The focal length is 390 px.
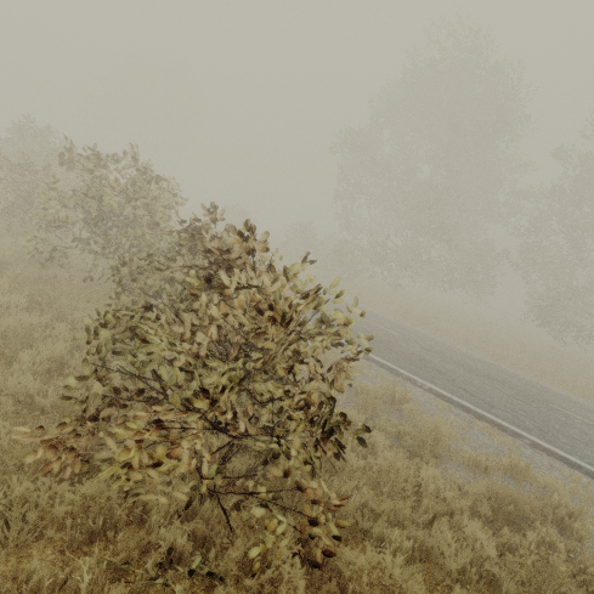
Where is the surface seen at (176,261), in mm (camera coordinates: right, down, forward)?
(-1788, -567, 6001)

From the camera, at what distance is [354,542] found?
467cm

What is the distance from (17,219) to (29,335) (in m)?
8.61

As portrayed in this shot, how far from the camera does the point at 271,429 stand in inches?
173

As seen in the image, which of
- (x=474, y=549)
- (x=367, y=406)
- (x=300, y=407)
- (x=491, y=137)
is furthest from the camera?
(x=491, y=137)

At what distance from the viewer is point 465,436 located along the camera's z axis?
767 cm

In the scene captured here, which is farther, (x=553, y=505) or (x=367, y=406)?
(x=367, y=406)

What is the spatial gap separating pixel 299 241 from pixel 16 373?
25.6 m

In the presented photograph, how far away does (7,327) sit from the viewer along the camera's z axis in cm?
642

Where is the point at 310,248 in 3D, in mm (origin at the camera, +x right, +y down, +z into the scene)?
(1257, -4280, 32757)

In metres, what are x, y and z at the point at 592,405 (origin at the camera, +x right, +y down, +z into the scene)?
(11.35, 4.09, 14.45)

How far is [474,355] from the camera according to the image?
15.7 meters

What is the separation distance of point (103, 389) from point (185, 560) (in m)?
1.66

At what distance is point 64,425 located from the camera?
3.36 m

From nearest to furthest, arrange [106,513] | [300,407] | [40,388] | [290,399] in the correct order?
[300,407] < [290,399] < [106,513] < [40,388]

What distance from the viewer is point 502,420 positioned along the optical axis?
29.8ft

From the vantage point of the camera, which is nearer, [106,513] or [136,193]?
[106,513]

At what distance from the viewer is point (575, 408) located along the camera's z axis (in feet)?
39.0

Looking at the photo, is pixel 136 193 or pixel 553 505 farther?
pixel 136 193

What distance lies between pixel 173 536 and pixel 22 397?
8.86 ft

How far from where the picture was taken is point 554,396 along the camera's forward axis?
12.7m

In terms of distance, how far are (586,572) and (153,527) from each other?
17.1 ft
